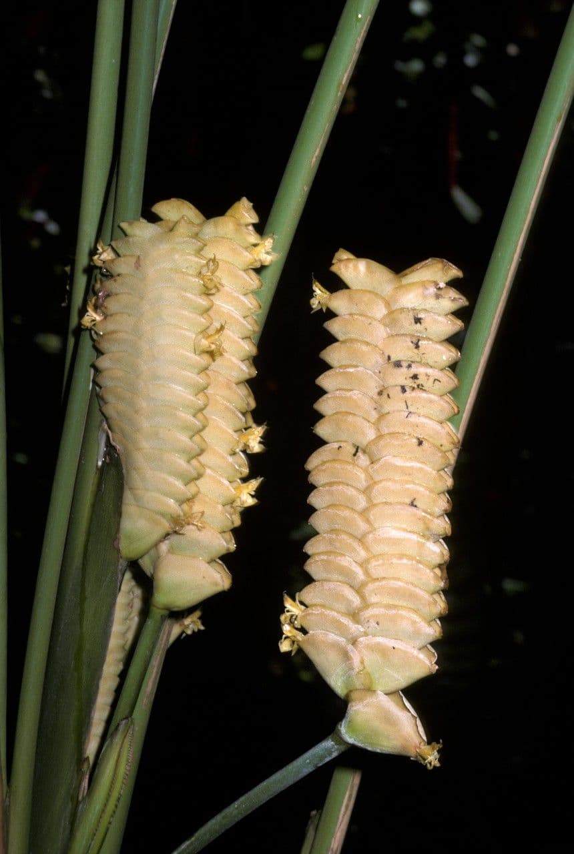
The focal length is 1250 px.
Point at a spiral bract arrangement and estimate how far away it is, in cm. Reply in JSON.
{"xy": [378, 497], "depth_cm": 42.2}
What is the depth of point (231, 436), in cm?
43.3
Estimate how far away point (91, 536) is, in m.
0.441
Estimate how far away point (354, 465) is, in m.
0.427
